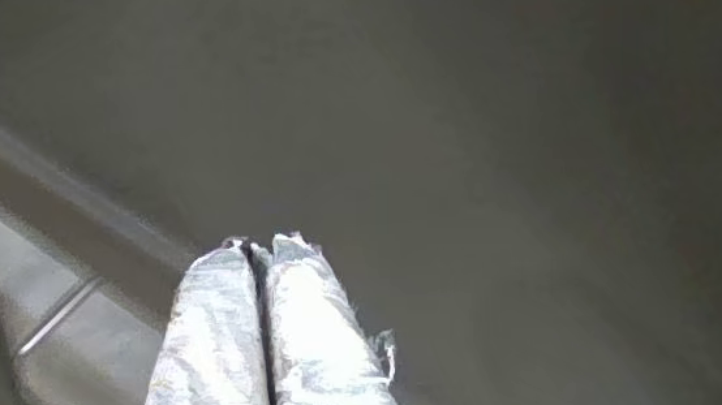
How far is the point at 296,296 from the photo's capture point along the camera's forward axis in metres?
0.13

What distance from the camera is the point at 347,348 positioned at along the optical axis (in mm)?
117

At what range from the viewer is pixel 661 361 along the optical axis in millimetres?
223

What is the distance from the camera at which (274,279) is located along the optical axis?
0.13m
